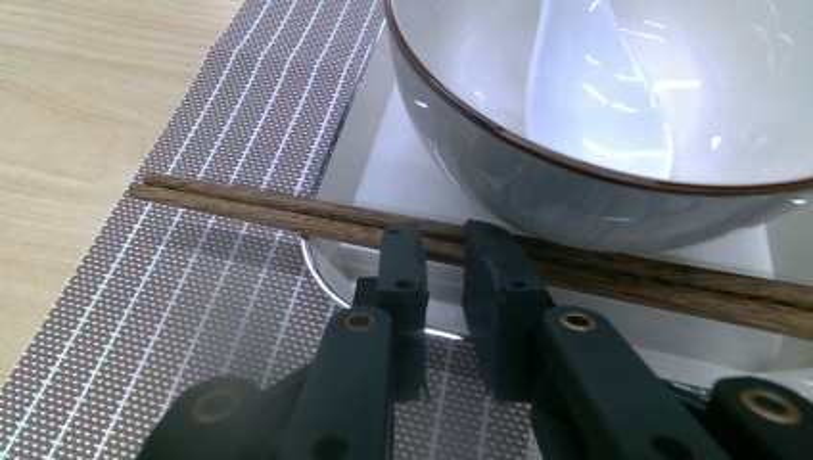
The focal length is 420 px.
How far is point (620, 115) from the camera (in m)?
0.123
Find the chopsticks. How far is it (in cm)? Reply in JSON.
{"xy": [288, 211], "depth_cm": 13.0}
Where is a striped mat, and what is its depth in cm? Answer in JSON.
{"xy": [192, 288], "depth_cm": 13.5}
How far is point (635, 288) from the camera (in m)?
0.101
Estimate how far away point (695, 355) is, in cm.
11.8
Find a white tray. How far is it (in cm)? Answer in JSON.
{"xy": [371, 160], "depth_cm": 15.2}
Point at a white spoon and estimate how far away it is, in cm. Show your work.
Location: (585, 87)
Opposite edges: (526, 89), (650, 89)
Span in pixels = 650 − 526 = 124 px
Real span ≈ 3.8 cm
Distance from the camera = focal length × real span ÷ span in pixels = 420 × 3.8 ÷ 124 = 12.9 cm
